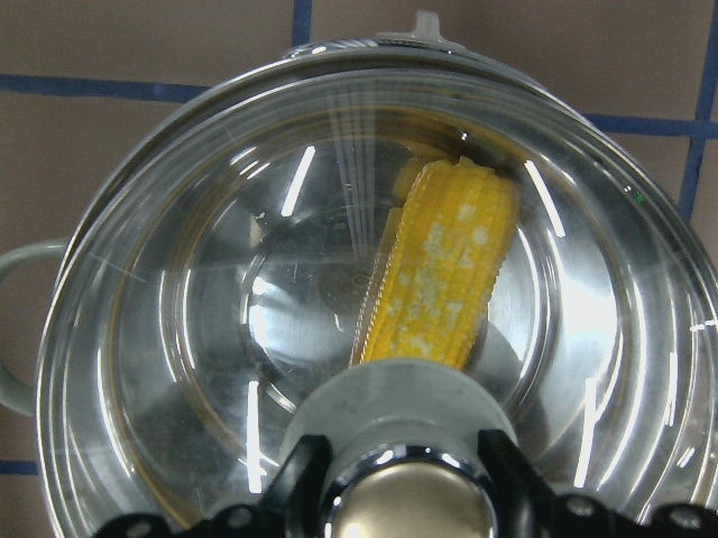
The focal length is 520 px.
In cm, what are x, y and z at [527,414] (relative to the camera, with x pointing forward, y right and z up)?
(28.1, 8.8, -8.1)

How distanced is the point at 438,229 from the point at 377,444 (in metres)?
0.12

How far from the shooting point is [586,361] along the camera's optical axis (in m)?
0.24

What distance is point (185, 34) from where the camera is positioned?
0.29 metres

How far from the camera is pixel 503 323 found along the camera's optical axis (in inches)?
10.47

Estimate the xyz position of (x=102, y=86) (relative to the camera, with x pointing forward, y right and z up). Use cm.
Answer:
(29.1, -14.8, 10.1)

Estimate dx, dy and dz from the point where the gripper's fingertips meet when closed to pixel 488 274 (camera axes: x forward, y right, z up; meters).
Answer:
(0.067, 0.043, 0.056)

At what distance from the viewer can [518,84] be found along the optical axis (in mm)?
171

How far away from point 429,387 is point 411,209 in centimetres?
10.4

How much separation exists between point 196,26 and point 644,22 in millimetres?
255

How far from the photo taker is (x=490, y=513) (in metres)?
0.12

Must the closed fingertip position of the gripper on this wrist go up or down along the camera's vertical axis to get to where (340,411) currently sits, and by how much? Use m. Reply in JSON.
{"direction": "up", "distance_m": 0.019}

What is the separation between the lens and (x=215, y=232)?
0.24 m

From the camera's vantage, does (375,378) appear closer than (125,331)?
Yes

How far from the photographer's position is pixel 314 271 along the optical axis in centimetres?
28.2

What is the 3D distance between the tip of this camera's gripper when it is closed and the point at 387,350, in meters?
0.08

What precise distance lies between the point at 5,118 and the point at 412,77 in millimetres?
251

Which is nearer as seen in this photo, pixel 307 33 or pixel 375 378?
pixel 375 378

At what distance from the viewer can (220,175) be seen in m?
0.20

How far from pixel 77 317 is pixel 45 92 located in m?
0.18

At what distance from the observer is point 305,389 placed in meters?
0.29

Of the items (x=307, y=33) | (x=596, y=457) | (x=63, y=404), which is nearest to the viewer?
(x=63, y=404)

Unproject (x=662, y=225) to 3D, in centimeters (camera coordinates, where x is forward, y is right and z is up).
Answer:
(18.6, 10.7, 1.4)

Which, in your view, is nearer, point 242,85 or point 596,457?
point 242,85

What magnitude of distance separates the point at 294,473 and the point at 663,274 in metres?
0.15

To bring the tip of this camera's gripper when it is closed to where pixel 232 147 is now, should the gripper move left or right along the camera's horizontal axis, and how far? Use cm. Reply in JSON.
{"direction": "left", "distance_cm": 5.8}

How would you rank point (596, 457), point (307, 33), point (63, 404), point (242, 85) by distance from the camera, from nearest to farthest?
point (242, 85) → point (63, 404) → point (596, 457) → point (307, 33)
